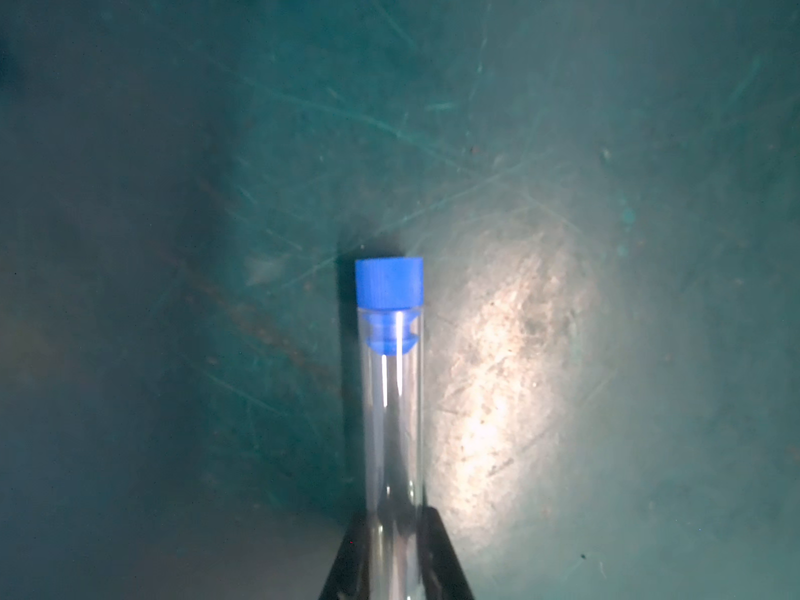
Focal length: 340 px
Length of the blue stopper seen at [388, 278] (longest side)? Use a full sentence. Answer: The span of the blue stopper seen at [388, 278] along its longest direction is 0.6 inches.
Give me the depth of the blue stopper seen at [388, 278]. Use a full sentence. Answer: In this image, the depth of the blue stopper seen at [388, 278] is roughly 2.8 inches.
